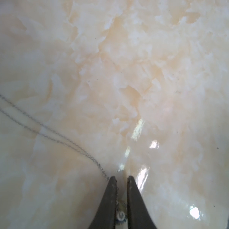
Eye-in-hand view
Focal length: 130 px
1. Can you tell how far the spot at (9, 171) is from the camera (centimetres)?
9.3
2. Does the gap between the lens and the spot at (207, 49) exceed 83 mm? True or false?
true
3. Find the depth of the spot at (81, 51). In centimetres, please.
12.1
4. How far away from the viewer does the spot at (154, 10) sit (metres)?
0.148
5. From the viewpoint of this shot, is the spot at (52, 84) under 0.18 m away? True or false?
true
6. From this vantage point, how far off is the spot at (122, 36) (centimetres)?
13.2
